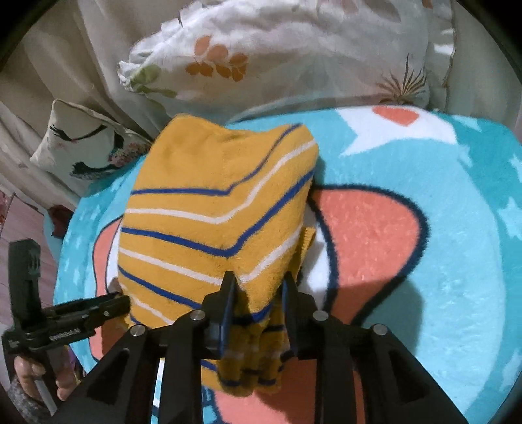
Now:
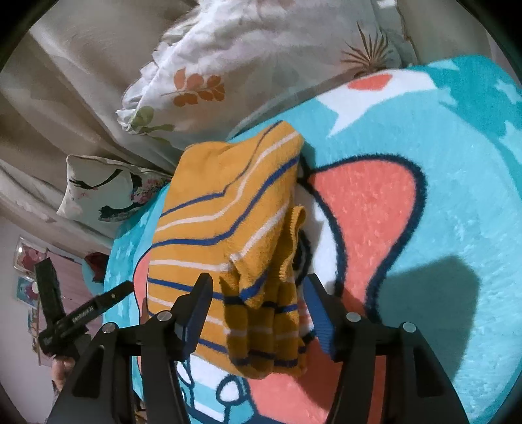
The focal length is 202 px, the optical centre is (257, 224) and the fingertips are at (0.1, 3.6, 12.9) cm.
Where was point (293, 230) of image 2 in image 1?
[303, 253]
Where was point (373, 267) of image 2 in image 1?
[361, 301]
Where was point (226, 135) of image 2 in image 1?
[229, 117]
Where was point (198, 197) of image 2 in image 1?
[191, 188]
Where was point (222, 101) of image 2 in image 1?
[238, 82]
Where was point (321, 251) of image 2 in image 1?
[314, 274]
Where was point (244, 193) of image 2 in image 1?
[257, 200]
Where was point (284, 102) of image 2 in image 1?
[302, 103]
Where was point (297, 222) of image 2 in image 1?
[308, 245]
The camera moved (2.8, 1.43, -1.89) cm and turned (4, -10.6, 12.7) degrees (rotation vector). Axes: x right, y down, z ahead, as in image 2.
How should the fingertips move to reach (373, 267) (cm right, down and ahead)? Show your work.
Match in image 1: (361, 301)
Lens distortion: too large to triangulate
Estimated depth ≈ 12.5 cm
Right of the camera ≈ 8.3 cm
Down from the camera ≈ 3.1 cm
Offset = (right, down, depth) - fingertips = (8.3, 3.1, 12.5) - (0.1, 3.6, 12.9) = (8.2, -0.5, -0.4) cm
Would closing now pinch that exact spot? no
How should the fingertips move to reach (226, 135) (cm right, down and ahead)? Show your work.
Match in image 1: (229, 117)
Lens distortion: too large to triangulate
Estimated depth ≈ 31.2 cm
Right of the camera ≈ -5.2 cm
Down from the camera ≈ -15.0 cm
Offset = (right, down, depth) - fingertips = (-5.2, -15.0, 31.2) - (0.1, 3.6, 12.9) = (-5.3, -18.6, 18.3) cm
Would closing now pinch that exact spot? no
